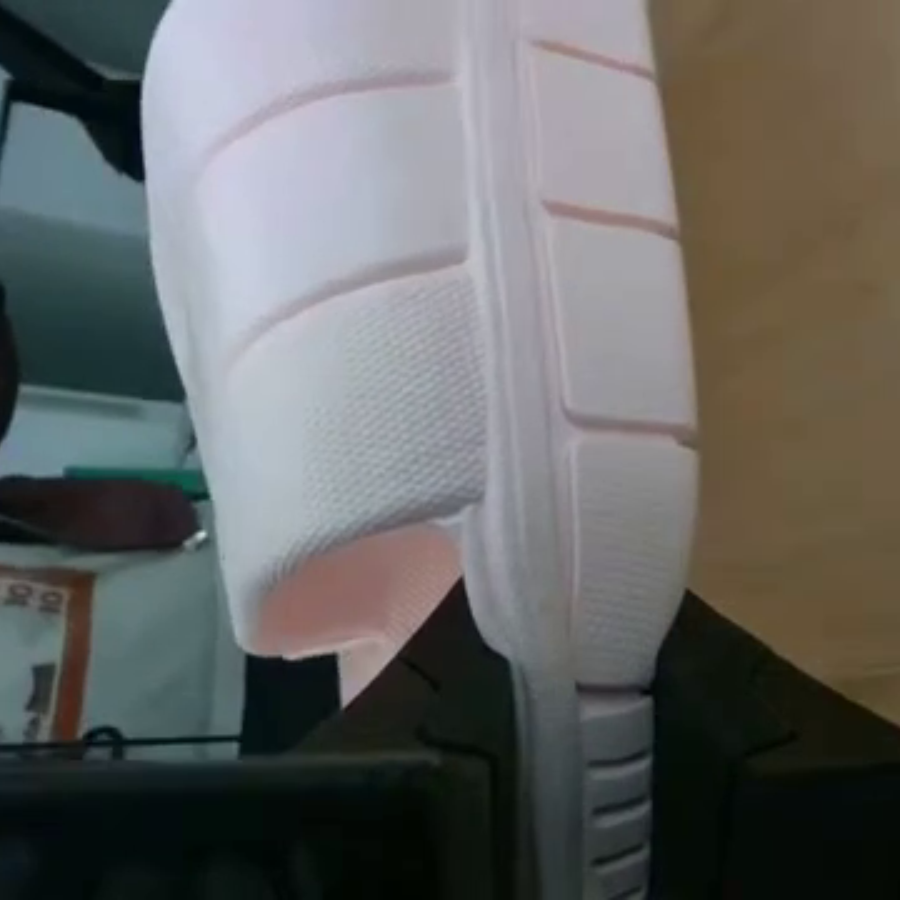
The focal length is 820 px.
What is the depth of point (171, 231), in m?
0.104
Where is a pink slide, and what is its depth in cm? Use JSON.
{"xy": [416, 251], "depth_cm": 8.7}
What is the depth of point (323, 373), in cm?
8.8
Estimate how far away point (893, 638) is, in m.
0.152
